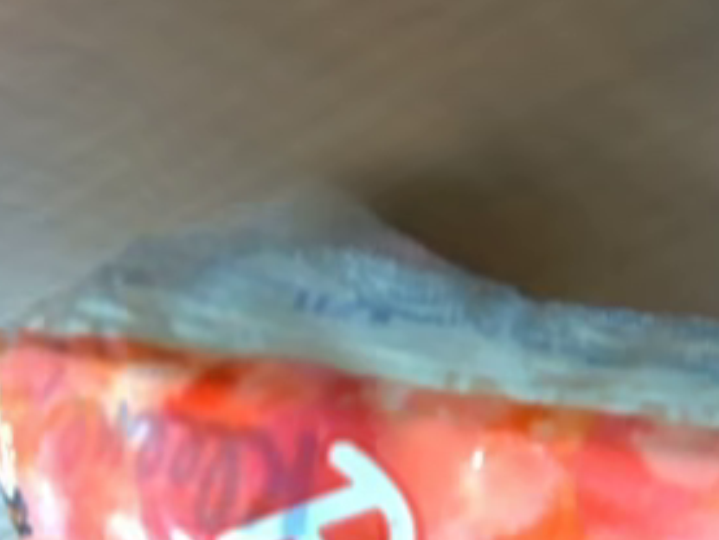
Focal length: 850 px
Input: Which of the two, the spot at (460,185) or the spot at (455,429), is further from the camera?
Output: Probably the spot at (460,185).
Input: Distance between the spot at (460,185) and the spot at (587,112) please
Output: Somewhere around 1.8 cm.
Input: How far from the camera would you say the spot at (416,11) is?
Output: Around 10.4 cm.
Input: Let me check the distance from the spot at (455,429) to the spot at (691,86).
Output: Somewhere around 6.4 cm.
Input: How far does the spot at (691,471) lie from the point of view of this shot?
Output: The depth is 5.2 cm.
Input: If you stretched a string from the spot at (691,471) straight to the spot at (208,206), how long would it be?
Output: Somewhere around 7.3 cm.
